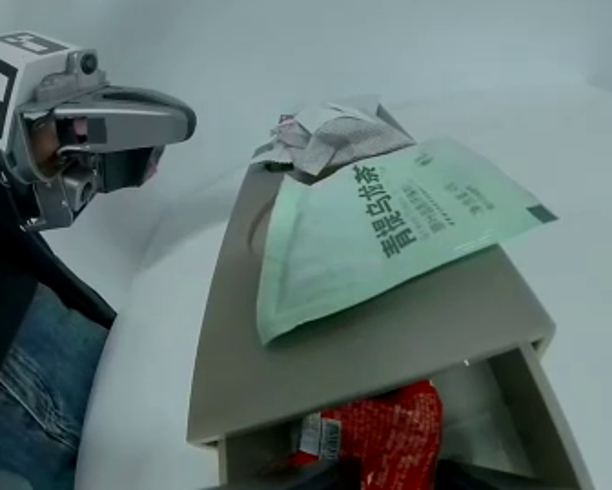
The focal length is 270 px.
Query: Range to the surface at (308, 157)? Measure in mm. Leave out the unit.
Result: 157
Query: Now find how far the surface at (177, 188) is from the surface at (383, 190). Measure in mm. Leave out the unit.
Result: 497
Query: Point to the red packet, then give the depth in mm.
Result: (390, 436), 88 millimetres
